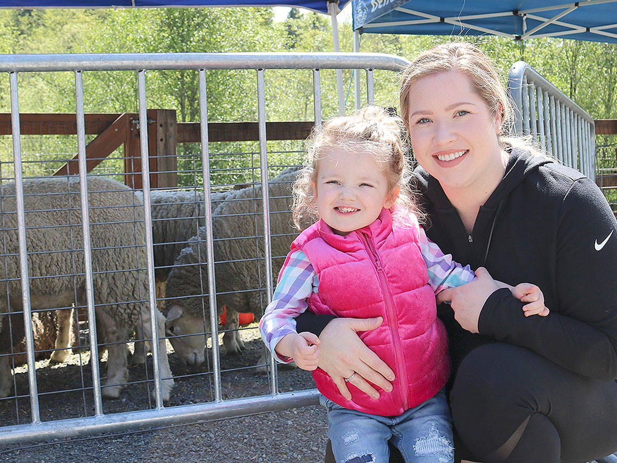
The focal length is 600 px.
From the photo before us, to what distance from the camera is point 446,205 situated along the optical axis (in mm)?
2128

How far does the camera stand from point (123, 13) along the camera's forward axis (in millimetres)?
23676

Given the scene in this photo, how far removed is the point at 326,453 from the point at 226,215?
2781 millimetres

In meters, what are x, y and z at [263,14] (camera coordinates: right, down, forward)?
(-2.04, -9.73, 27.12)

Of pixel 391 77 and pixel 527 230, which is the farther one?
pixel 391 77

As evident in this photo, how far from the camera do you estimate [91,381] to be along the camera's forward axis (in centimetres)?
478

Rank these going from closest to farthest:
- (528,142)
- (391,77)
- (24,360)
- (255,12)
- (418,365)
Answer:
(418,365), (528,142), (391,77), (24,360), (255,12)

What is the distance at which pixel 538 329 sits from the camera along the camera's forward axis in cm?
174

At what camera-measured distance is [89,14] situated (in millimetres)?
41277

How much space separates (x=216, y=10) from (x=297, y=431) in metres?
22.6

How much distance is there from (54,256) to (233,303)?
151 centimetres

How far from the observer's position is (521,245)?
6.27 feet

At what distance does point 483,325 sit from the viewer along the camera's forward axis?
180 centimetres

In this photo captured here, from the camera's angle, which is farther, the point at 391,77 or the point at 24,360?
the point at 24,360

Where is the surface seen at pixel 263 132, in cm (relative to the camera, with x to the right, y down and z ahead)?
(-21, -46, 284)

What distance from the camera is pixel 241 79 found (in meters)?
22.1

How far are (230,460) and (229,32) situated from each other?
72.5ft

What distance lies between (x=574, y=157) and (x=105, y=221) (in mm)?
3275

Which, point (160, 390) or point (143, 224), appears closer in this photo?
point (160, 390)

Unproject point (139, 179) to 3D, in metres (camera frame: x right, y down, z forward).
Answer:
(-1.78, -0.55, 6.33)

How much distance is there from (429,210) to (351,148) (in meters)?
0.49

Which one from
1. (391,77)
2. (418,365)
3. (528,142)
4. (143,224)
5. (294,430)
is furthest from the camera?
(143,224)

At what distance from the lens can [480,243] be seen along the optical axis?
203 cm
